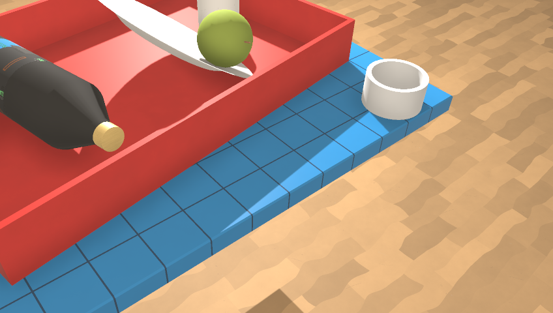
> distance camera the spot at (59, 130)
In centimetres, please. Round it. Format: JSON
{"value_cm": 58}
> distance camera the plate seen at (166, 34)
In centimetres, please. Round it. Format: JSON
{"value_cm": 78}
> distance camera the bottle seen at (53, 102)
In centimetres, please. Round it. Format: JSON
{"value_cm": 57}
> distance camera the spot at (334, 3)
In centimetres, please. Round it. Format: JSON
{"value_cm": 246}
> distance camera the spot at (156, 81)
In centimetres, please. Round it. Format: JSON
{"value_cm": 79}
